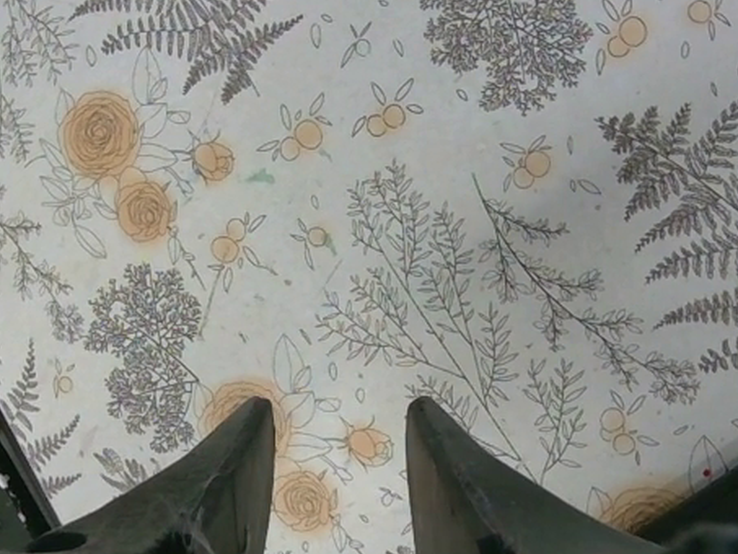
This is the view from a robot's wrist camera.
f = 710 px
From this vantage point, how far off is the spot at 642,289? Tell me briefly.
Roughly 0.277 metres from the viewpoint.
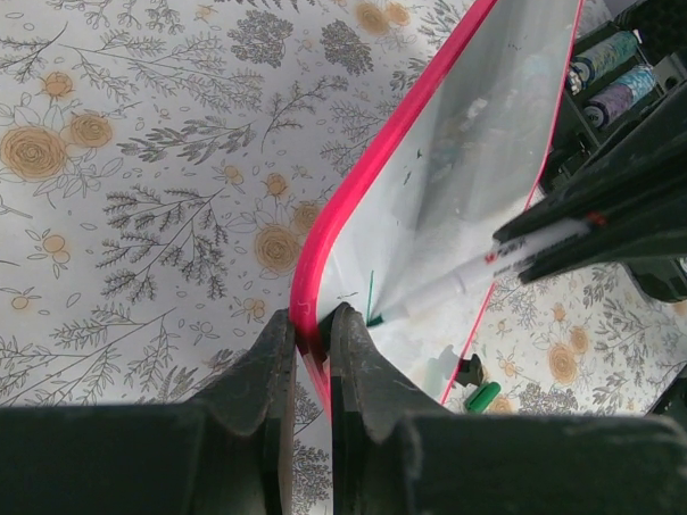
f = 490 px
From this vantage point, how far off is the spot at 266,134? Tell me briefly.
Roughly 0.413 metres from the viewpoint.
